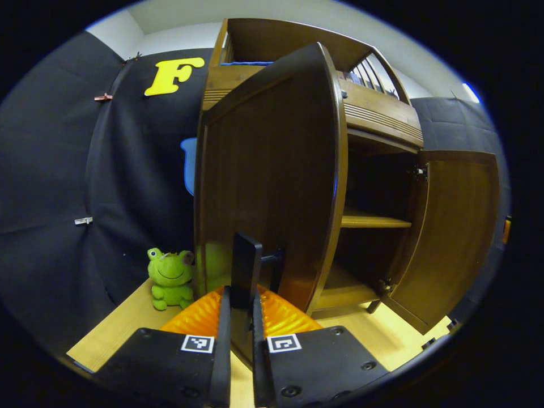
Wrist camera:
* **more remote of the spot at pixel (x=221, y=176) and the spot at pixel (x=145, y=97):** the spot at pixel (x=145, y=97)
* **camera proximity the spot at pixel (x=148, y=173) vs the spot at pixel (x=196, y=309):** the spot at pixel (x=196, y=309)
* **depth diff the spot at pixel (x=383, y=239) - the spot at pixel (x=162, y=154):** -164 millimetres
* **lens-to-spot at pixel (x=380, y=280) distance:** 472 millimetres
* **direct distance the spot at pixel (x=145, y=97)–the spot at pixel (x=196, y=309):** 990 millimetres
